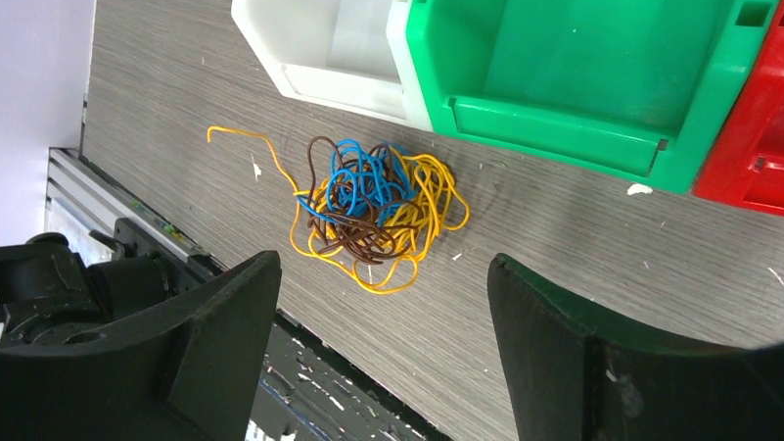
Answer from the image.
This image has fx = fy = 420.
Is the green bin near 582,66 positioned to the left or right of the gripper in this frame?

Easy: right.

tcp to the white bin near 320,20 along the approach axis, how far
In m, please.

Estimated 0.207 meters.

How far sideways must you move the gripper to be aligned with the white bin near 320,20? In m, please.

I'd say 0.044 meters left.

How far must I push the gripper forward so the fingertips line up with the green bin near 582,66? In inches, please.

Estimated 4.4 inches.

